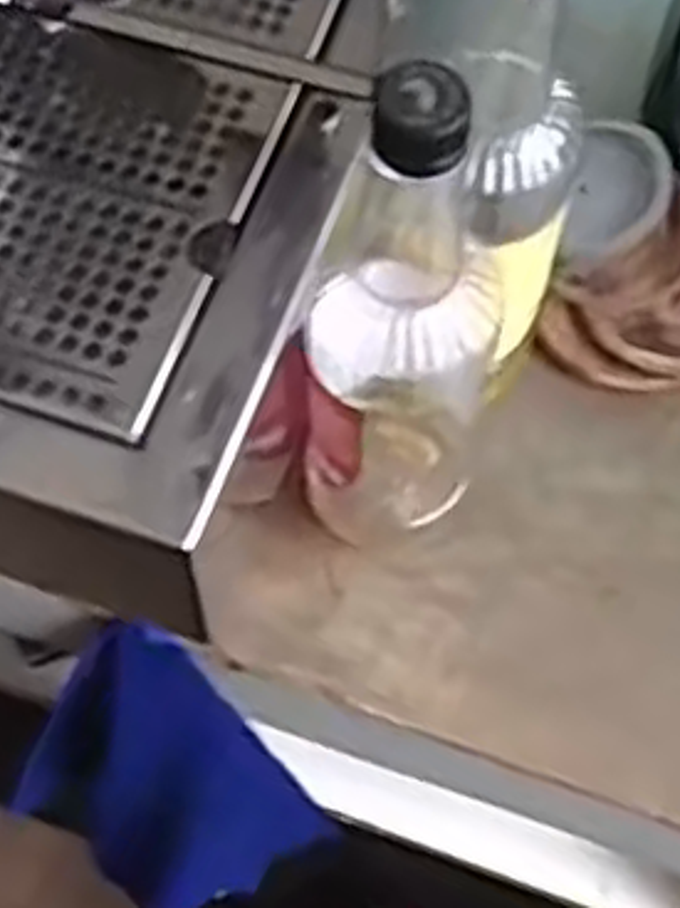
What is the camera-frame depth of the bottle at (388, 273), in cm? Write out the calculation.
Opposite edges: (452, 71), (357, 546)
True size across the line of sight ≈ 18.6 cm
Size in the image = √((452 − 357)² + (546 − 71)²) = 484 px
Focal length ≈ 1380 px
Distance = focal length × true size ÷ size in the image = 1380 × 18.6 ÷ 484 = 53.0 cm
